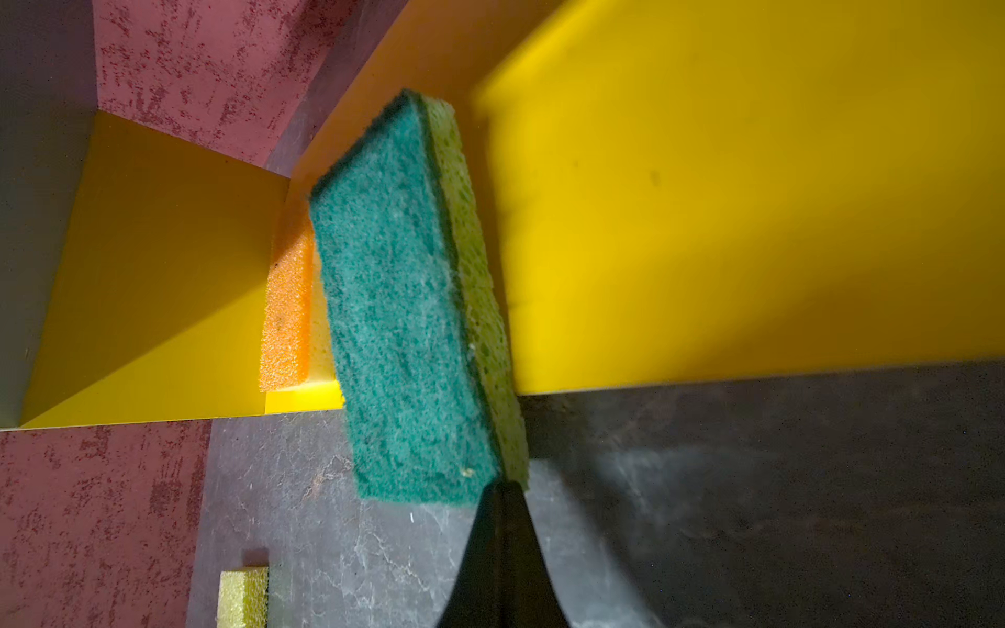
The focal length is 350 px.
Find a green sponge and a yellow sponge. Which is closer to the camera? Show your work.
Green sponge: pixel (420, 349), depth ~ 11.2 cm
Yellow sponge: pixel (242, 607), depth ~ 24.7 cm
Depths: 11.2 < 24.7
Answer: green sponge
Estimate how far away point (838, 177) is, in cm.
6.1
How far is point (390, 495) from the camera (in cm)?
12.3
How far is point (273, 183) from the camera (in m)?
0.319
